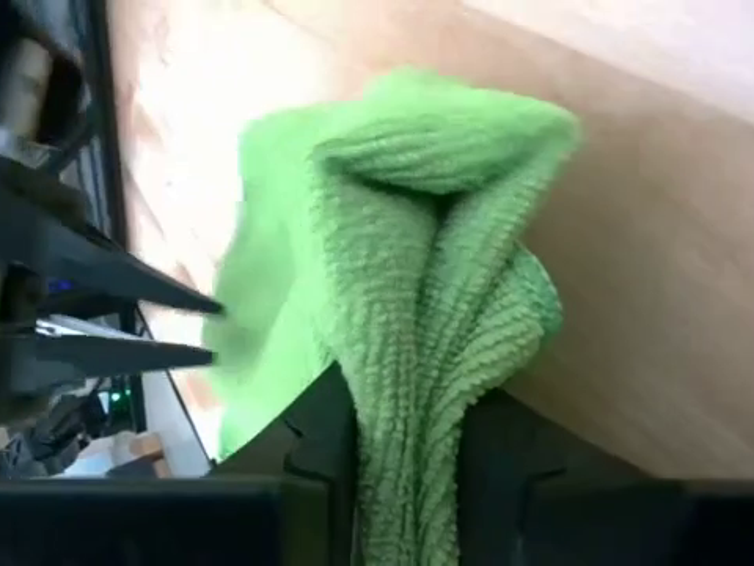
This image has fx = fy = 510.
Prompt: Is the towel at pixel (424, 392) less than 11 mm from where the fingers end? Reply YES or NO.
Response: NO.

